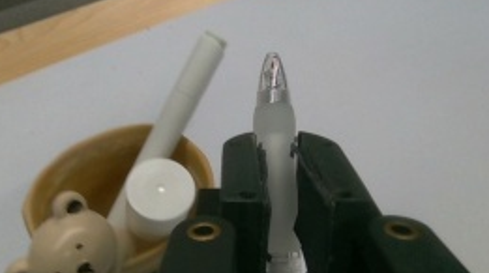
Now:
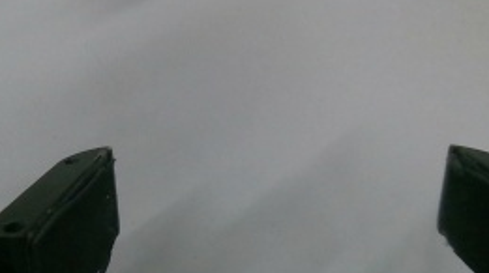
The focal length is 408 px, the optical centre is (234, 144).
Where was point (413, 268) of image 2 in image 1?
out of view
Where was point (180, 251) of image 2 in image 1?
out of view
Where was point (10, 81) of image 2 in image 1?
out of view
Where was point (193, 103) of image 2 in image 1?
out of view
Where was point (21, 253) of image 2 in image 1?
on the gripper
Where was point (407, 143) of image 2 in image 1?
out of view
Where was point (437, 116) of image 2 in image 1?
out of view
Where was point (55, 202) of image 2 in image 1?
on the gripper
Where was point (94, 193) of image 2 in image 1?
on the gripper
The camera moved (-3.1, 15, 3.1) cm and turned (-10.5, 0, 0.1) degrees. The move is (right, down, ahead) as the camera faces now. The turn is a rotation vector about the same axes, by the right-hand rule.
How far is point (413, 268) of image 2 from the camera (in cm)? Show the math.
Match in image 1: out of view, so can't triangulate
Estimated depth ≈ 12.2 cm
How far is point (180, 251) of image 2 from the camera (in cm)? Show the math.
Match in image 1: out of view, so can't triangulate
Estimated depth ≈ 12.2 cm
